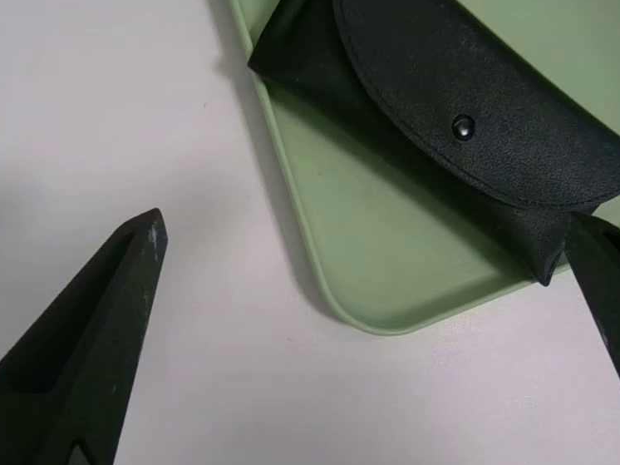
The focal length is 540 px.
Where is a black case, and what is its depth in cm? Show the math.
Position in the image: (375, 47)
Opposite edges: (399, 164), (494, 35)
Apparent size = √((494 − 399)² + (164 − 35)²) = 160 px
True size ≈ 6.3 cm
Depth = focal length × true size / apparent size = 540 × 6.3 / 160 = 21.3 cm
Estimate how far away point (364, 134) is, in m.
0.217
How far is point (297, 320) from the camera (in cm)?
23.4
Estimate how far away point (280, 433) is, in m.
0.232
